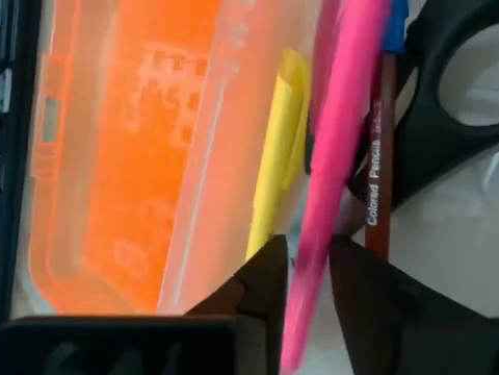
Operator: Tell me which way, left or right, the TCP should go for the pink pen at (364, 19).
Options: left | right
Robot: right
